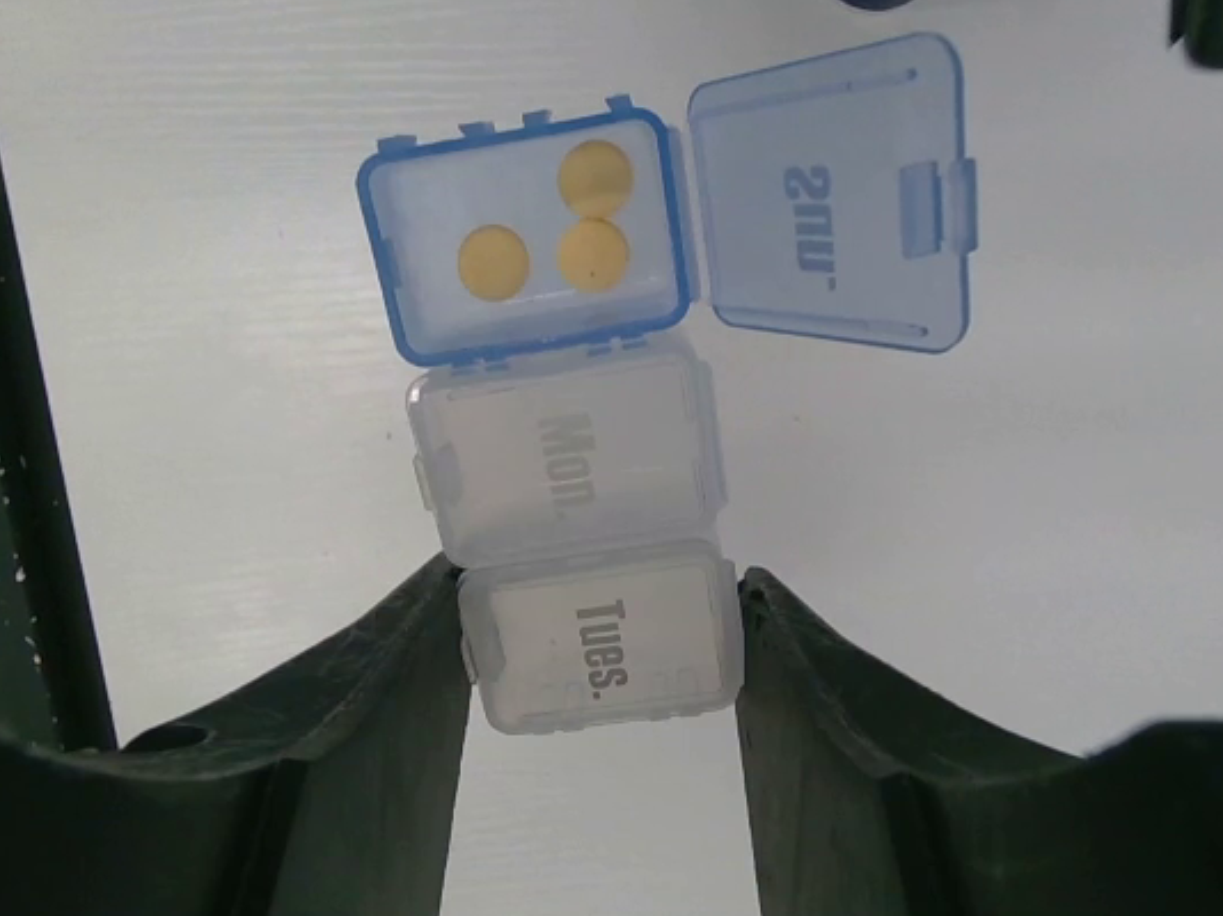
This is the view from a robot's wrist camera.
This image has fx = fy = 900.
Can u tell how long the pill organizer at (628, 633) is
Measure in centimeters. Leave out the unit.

3.9

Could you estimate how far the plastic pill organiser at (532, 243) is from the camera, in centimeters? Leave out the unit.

11.1

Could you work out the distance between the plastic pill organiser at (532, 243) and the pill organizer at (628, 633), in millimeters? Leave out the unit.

54

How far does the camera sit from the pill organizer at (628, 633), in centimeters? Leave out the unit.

12.5

